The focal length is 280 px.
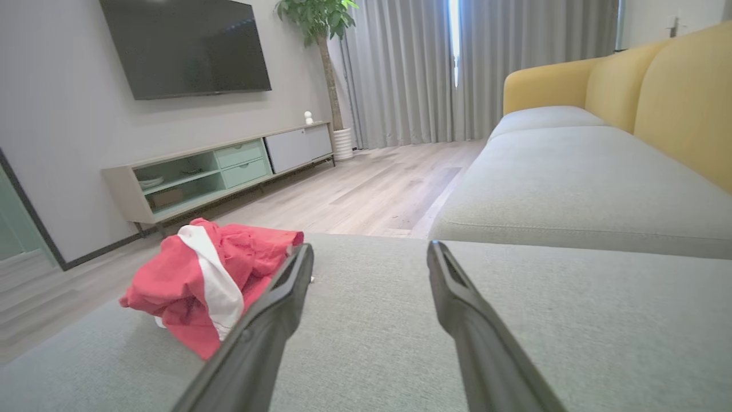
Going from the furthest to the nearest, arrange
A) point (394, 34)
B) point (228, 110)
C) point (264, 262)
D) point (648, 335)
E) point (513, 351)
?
1. point (394, 34)
2. point (228, 110)
3. point (264, 262)
4. point (648, 335)
5. point (513, 351)

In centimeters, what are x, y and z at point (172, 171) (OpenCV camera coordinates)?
(-137.3, -40.6, 197.0)

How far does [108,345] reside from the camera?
1.092 ft

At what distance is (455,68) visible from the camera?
315.0cm

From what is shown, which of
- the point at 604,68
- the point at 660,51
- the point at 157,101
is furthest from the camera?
the point at 157,101

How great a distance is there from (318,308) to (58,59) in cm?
227.7

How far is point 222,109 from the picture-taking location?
2343 mm

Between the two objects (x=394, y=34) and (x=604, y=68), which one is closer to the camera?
(x=604, y=68)

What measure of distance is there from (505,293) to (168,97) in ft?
7.997

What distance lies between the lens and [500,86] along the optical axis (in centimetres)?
302.2

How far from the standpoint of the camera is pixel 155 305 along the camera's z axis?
31.4 cm

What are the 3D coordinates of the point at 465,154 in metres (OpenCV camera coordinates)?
(0.933, -0.706, 2.665)

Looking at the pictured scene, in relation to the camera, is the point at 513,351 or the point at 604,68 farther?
the point at 604,68

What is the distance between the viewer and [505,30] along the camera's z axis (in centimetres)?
280.2

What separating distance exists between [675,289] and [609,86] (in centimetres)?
177.5

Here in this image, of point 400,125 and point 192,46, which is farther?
point 400,125

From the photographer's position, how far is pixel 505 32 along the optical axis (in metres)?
2.809

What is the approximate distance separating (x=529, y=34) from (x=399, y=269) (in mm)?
3467

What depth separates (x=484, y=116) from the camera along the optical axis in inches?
126.46

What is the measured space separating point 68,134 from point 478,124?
3.546 meters

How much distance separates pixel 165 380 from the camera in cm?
26.4

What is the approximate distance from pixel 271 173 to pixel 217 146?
1.698ft

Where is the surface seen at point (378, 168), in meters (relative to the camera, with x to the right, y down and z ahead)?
(0.118, -0.586, 2.718)
